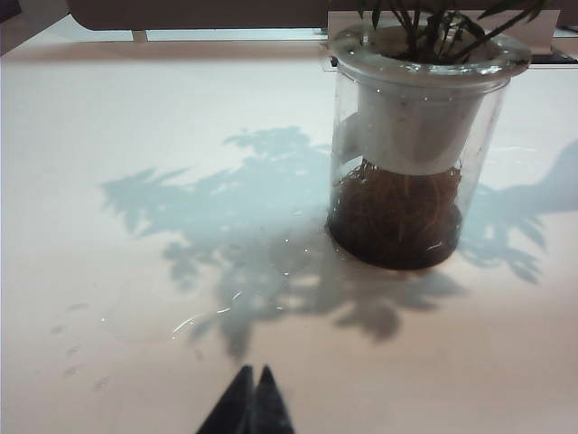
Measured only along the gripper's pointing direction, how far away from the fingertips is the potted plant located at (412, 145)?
Around 6.2 inches.
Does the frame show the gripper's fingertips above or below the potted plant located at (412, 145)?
Below.
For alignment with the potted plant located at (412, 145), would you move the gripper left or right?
Right.
